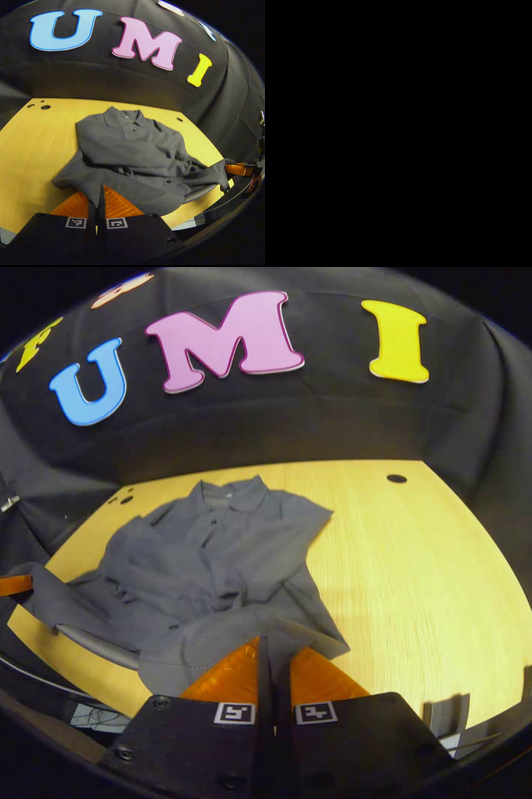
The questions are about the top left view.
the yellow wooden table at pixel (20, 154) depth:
21.3 cm
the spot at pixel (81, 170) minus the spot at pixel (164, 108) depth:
-56.4 cm
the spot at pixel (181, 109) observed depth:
83.9 cm
